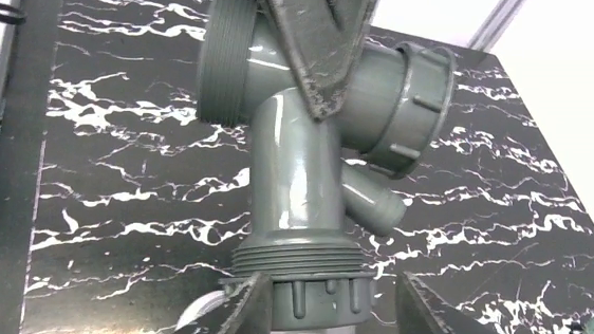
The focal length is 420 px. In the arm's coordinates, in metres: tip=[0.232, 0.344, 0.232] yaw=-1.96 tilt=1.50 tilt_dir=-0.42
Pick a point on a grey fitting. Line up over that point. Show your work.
Grey fitting: at (297, 244)
Spot straight below the gripper: (329, 283)
Offset right in the picture ≈ -0.014 m
Offset up in the picture ≈ 0.014 m
Picture right, in the arm's axes = (cos(yaw), sin(yaw)) = (cos(-1.96), sin(-1.96)) = (-0.379, -0.925)
Picture up, in the arm's axes = (-sin(yaw), cos(yaw)) = (0.925, -0.379)
Move = offset right × picture right + offset up × picture up = -0.014 × (-0.379, -0.925) + 0.014 × (0.925, -0.379) = (0.018, 0.008) m
New position = tip + move = (0.232, 0.344) + (0.018, 0.008) = (0.250, 0.352) m
Distance to move = √(0.018² + 0.008²) = 0.01970 m
Already lined up (within 0.02 m)? 0.01970 < 0.02, so yes
